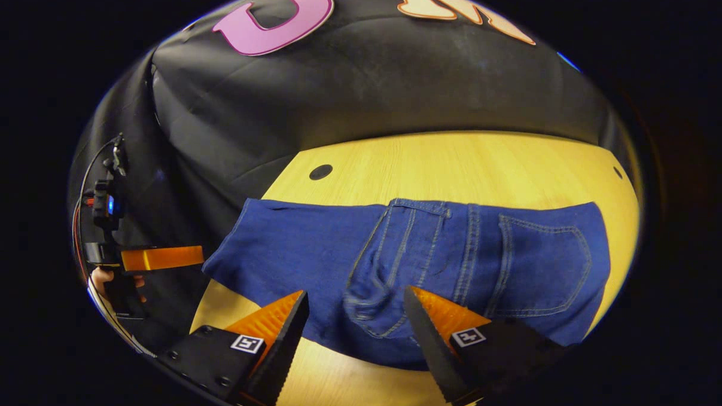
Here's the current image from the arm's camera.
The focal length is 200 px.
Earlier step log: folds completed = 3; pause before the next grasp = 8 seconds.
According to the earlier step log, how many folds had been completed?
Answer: 3 folds
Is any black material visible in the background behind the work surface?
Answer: Yes, black material is visible.
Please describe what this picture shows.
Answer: A wide-angle view shows a gripper with orange-faced jaws above a pair of dark blue denim jeans lying on a light wooden table, with black material draped behind it.
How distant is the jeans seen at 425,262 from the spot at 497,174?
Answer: 244 mm.
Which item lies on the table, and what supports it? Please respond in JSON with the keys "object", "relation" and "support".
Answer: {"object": "blue jeans", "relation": "on", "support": "wooden table"}
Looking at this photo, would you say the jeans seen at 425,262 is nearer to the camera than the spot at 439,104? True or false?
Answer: True.
